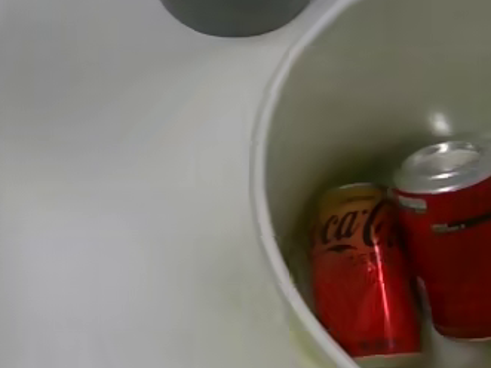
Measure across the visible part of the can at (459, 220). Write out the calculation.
True size ≈ 13.2 cm
Endpoints: (441, 142), (487, 338)
Size in pixels = √((487 − 441)² + (338 − 142)²) = 201 px
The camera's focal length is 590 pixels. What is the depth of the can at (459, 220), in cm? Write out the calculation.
Depth = focal length × true size / size in pixels = 590 × 13.2 / 201 = 38.7 cm
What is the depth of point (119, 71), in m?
0.523
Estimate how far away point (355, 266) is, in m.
0.375
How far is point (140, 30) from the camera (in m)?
0.533
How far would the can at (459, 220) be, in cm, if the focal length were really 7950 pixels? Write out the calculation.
Depth = focal length × true size / size in pixels = 7950 × 13.2 / 201 = 522.1 cm
